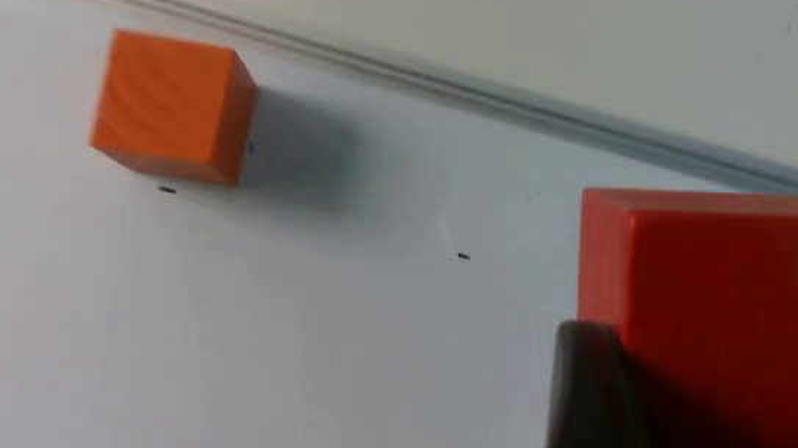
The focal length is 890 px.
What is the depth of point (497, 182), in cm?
41.4
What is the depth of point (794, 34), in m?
0.433
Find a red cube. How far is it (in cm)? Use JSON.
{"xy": [751, 282], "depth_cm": 10.5}
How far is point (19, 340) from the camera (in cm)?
39.7
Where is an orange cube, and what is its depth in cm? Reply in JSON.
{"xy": [174, 105], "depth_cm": 35.9}
